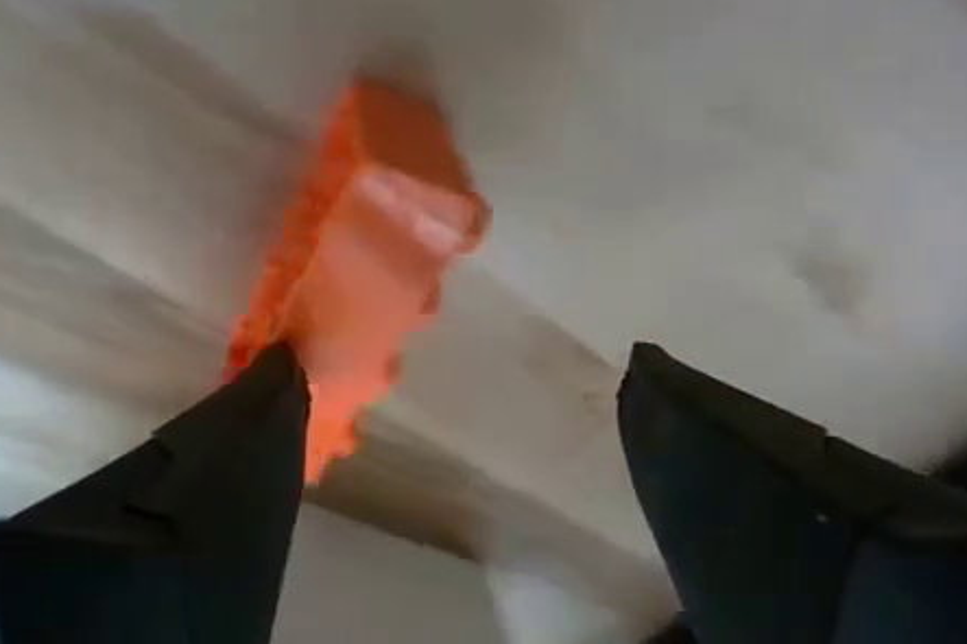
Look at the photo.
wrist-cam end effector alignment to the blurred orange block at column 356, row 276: left by 1.6 cm, then up by 1.7 cm
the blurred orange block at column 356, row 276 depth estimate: 10.4 cm
